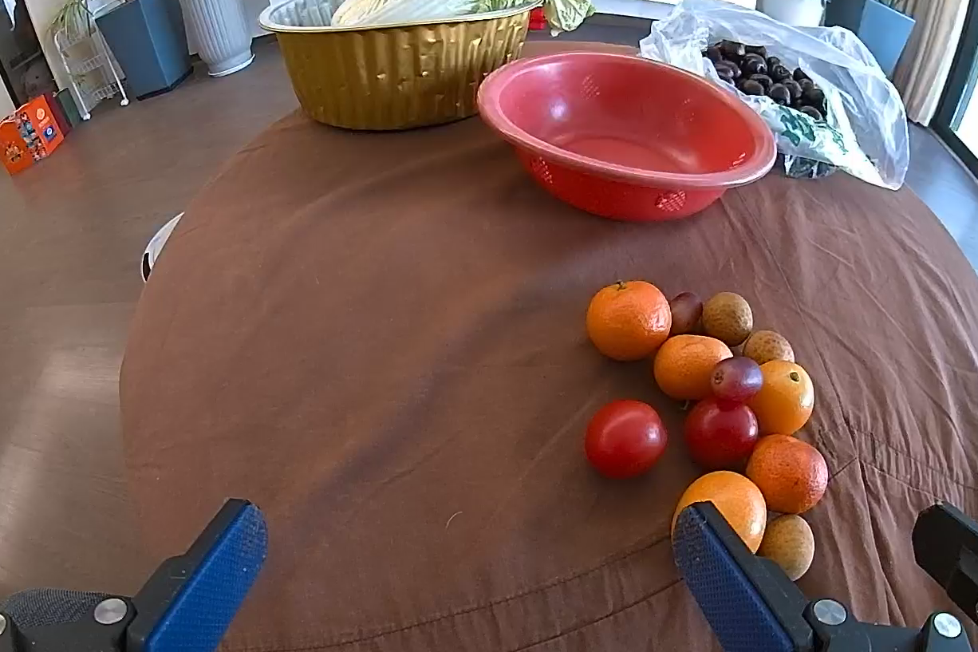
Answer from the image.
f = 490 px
Operator: I want to know how far the gold foil tray at [397, 66] is from the camera.
[1] 12.2in
[2] 25.2in
Robot: [1] 12.2in
Operator: How wide do my fingers need to spread to hold the mandarin at [627, 321]?
[1] 1.6in
[2] 1.0in
[3] 0.7in
Robot: [1] 1.6in
Operator: Of the two, the brown cloth at [405, 348] and the grape at [736, 378], which one is farther back?
[1] the brown cloth
[2] the grape
Robot: [1] the brown cloth
Operator: How far apart, point to point, are the red bowl at [624, 135] and the gold foil tray at [397, 66]?
[1] 7.1in
[2] 14.1in
[3] 27.9in
[4] 3.6in
Robot: [1] 7.1in
